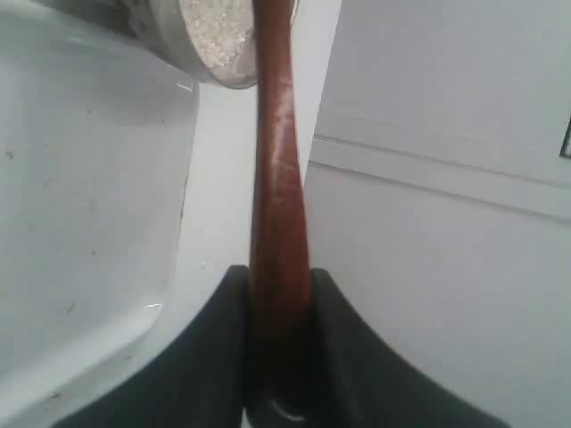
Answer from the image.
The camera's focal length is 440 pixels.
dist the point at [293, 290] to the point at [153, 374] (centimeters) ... 3.8
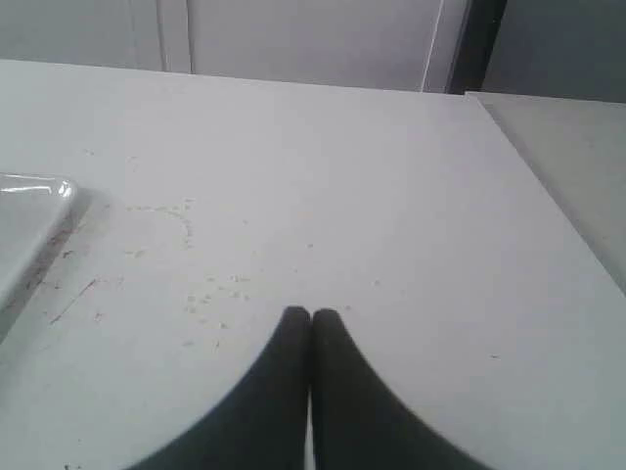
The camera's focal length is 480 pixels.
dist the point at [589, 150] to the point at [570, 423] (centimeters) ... 43.5
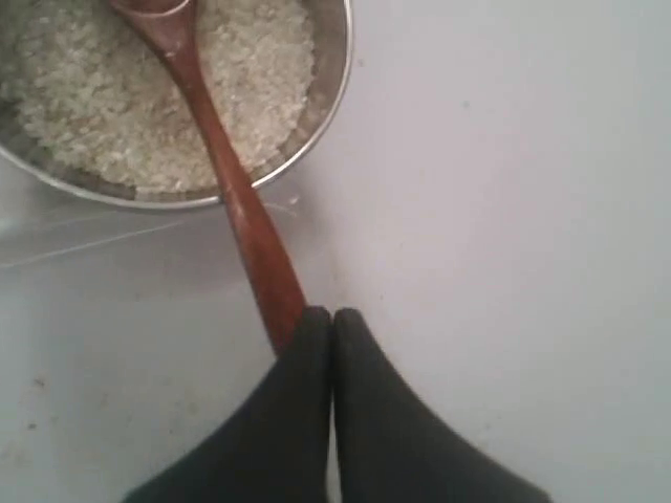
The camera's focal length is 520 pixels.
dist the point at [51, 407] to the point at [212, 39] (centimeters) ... 16.3
